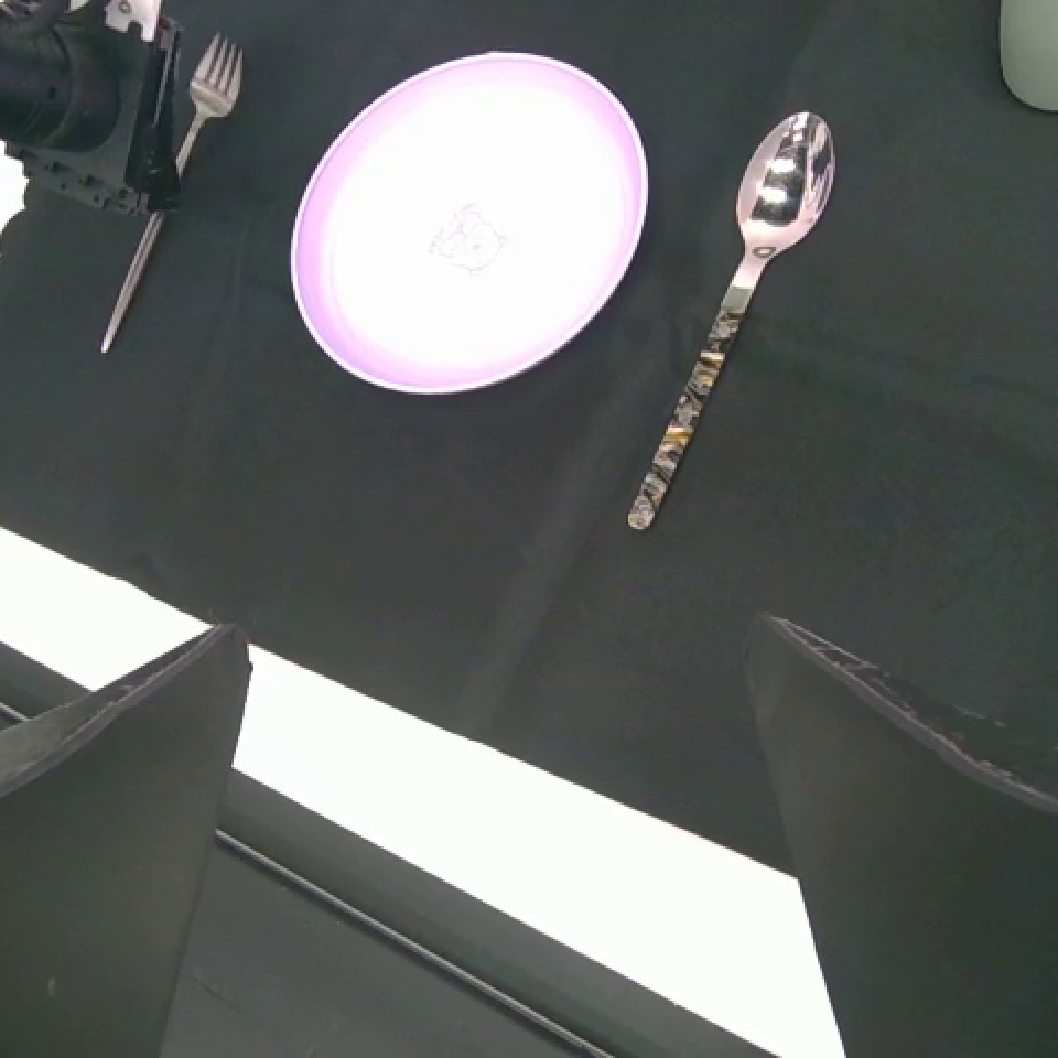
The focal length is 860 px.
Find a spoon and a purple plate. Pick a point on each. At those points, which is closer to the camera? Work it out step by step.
Spoon: at (787, 181), depth ~ 40.6 cm
Purple plate: at (468, 225), depth ~ 47.3 cm
Compare the depths: 40.6 < 47.3
Closer: spoon
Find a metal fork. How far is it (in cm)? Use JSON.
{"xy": [219, 71], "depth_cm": 55.5}
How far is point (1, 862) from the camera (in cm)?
7.7
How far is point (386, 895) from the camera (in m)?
0.411
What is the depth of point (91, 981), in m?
0.094
